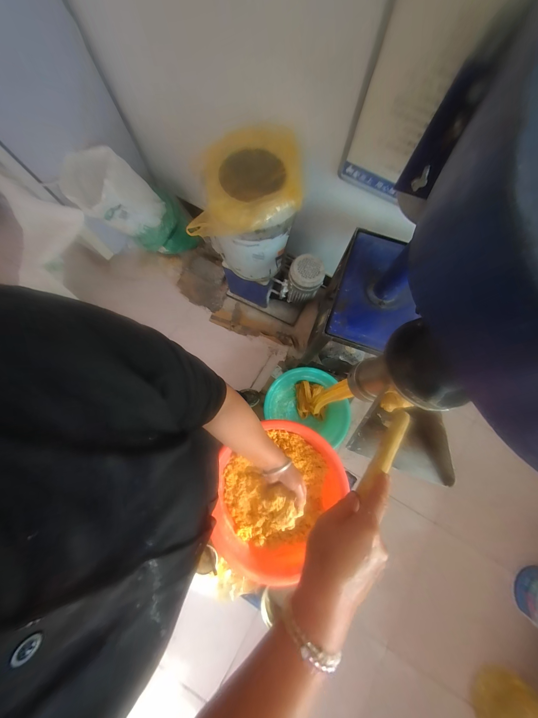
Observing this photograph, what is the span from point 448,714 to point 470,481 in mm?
1118

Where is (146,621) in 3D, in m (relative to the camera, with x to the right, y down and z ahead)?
(-0.101, 0.216, 0.189)

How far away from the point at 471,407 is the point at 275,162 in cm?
169.2

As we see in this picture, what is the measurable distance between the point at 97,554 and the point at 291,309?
56.28 inches

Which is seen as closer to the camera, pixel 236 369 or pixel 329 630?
pixel 329 630

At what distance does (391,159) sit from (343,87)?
233 mm

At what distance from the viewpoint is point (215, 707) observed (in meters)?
0.214

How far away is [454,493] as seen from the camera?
1.393 meters

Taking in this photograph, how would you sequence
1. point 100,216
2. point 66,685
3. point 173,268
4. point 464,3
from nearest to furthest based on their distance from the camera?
1. point 66,685
2. point 464,3
3. point 100,216
4. point 173,268

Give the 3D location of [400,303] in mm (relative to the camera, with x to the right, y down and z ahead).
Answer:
(424, -180, 740)

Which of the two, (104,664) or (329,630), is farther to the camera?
(329,630)

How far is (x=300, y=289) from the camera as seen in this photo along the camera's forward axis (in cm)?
117.1

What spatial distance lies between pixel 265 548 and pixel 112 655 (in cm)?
69.4

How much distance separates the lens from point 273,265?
112.2 cm

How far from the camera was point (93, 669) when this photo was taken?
0.498 ft

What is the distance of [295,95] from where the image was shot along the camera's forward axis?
60.1cm

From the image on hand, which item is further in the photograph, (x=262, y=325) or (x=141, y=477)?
(x=262, y=325)

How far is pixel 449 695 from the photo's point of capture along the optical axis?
1.170 metres

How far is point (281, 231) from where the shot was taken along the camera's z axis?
2.785ft

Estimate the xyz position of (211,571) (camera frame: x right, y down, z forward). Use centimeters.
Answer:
(-17.7, 65.5, 71.2)

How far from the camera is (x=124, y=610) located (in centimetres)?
17.0

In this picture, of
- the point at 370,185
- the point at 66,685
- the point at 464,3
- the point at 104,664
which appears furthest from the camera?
the point at 370,185

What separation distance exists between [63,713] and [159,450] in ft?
0.484
